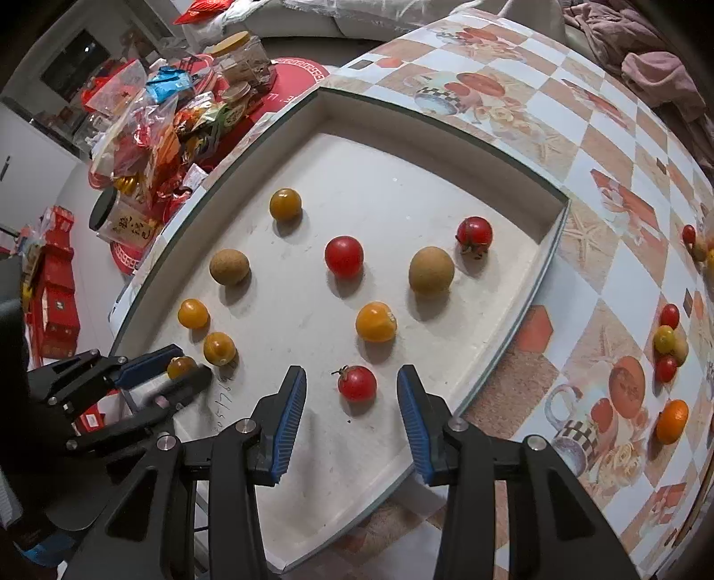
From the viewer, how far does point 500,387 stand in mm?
140

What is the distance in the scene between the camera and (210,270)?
16.5 centimetres

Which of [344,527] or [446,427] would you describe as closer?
[446,427]

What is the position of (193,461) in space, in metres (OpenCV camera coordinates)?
(-0.048, 0.048, 0.064)

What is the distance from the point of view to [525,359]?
139 millimetres

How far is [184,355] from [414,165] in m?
0.221

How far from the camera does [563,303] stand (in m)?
0.140

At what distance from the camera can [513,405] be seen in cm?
13.5

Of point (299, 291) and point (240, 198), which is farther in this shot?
point (240, 198)

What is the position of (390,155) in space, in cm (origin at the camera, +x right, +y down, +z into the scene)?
(3.0, -11.2, 18.3)

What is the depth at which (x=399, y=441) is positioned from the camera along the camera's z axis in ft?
0.461

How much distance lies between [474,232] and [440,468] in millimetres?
123

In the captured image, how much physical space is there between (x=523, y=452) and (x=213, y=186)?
229 mm

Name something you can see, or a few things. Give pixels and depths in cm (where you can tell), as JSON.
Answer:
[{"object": "tray", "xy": [546, 249], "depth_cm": 12.4}, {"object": "patterned tabletop", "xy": [593, 147]}, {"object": "red tomato", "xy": [357, 382], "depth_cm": 13.8}]

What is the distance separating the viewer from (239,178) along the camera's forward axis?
0.184 meters

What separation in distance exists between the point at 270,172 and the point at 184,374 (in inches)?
6.58

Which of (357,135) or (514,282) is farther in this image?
(357,135)

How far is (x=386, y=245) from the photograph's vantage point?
0.167 m
